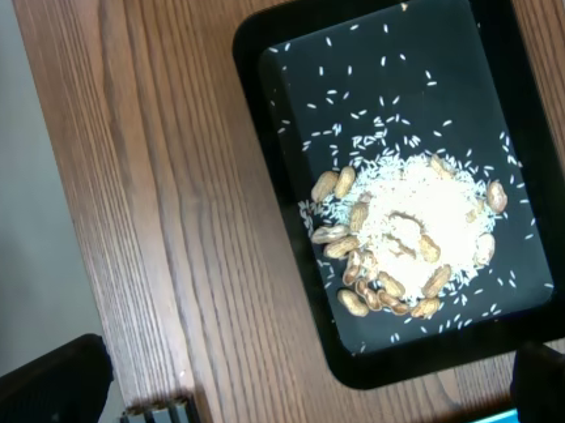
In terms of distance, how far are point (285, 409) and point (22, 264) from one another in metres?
1.144

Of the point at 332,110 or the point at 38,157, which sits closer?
the point at 332,110

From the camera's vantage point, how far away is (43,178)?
1.204 metres

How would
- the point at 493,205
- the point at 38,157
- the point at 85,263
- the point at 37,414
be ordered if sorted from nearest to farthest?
the point at 37,414 → the point at 493,205 → the point at 85,263 → the point at 38,157

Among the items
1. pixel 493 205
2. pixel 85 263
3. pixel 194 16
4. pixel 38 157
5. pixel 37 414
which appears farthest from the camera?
pixel 38 157

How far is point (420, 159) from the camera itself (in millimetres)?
312

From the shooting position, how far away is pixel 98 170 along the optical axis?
13.85 inches

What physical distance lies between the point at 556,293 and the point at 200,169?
0.288 m

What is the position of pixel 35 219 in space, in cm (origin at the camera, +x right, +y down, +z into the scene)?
(-67.6, 2.3, 121.3)

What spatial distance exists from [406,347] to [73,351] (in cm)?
28.4

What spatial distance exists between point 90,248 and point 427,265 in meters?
0.266

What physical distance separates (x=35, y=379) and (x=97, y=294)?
0.999ft

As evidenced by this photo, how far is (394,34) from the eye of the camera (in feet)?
1.029

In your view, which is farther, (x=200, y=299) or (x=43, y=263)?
(x=43, y=263)

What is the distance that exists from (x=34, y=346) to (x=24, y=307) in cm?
11.3

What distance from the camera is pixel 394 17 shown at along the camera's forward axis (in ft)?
1.027

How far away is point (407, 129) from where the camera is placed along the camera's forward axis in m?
0.314

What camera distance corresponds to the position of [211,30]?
13.15 inches

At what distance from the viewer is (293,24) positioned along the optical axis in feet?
1.012

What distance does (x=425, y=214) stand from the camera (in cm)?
30.8

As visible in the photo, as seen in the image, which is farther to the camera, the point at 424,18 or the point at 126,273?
the point at 126,273

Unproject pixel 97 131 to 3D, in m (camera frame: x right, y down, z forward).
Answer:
(-0.148, -0.065, 0.351)

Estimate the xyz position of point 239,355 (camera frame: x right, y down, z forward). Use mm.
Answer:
(-33, 115, 341)
